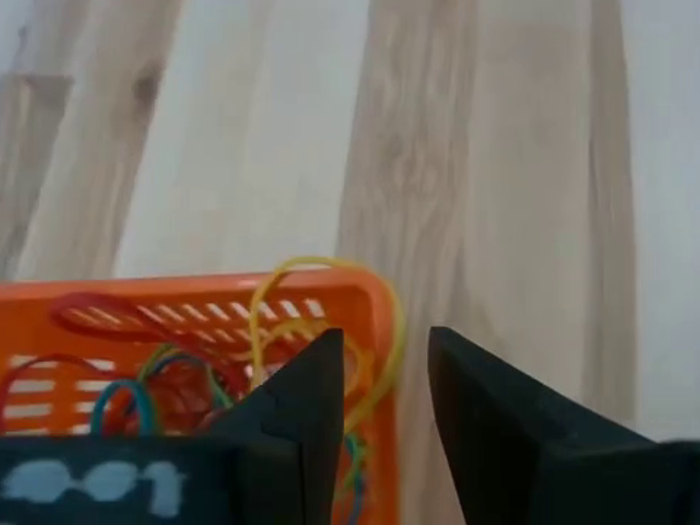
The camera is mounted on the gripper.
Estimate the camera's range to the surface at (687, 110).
approximately 17.8 centimetres

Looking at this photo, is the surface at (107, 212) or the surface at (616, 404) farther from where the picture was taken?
the surface at (107, 212)

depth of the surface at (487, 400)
approximately 7.3 centimetres

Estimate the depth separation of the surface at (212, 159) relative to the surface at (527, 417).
approximately 13.0 centimetres

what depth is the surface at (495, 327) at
approximately 16.5 centimetres

